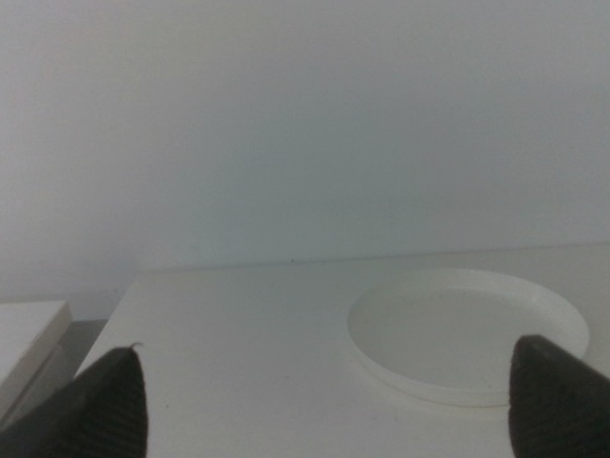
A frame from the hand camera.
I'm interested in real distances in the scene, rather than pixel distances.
How far do you reckon pixel x=295, y=373 is from pixel x=279, y=368? -> 16 mm
What's the camera depth reading for pixel x=74, y=261? -> 661 mm
Quick one: depth of pixel x=491, y=74? -> 582 mm
what's the real distance pixel x=215, y=314 to pixel x=285, y=134 -> 193 mm
